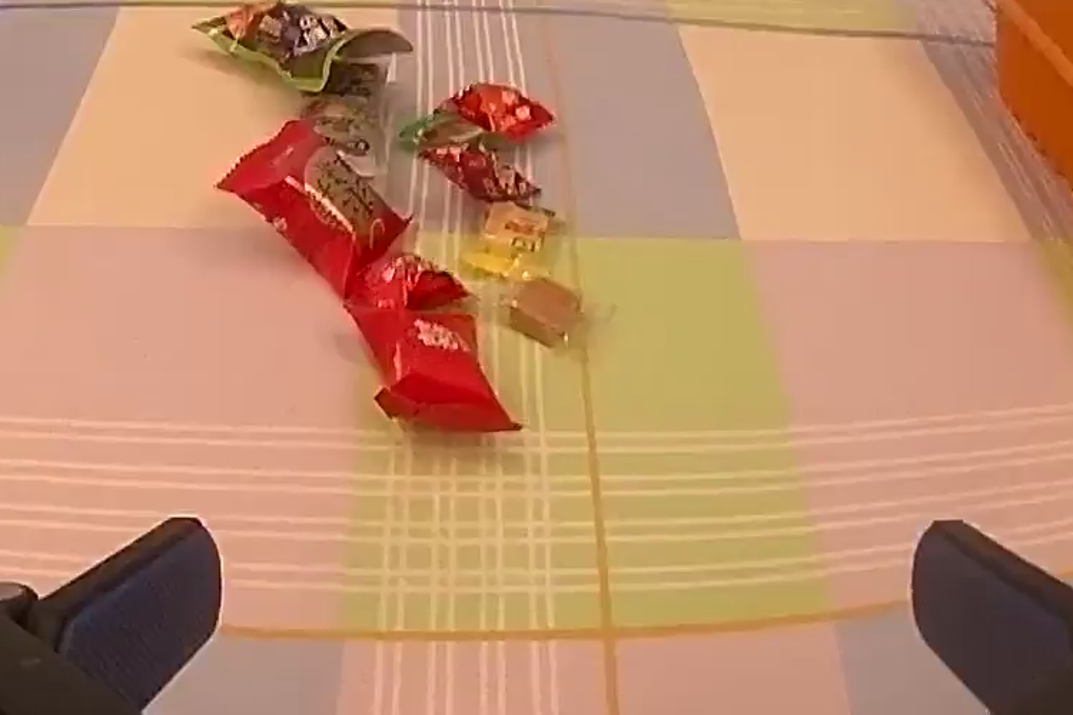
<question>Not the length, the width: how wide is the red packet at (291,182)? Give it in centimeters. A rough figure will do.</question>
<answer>That'd be about 4 cm.</answer>
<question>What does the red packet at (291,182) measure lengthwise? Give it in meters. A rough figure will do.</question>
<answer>Around 0.06 m, longest side.</answer>
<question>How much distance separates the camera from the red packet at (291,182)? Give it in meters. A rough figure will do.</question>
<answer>Around 0.37 m.</answer>
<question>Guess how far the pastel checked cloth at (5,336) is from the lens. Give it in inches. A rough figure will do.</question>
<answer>The depth is 14 in.</answer>
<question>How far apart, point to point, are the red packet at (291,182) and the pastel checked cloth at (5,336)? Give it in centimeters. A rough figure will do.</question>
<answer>approx 12 cm</answer>
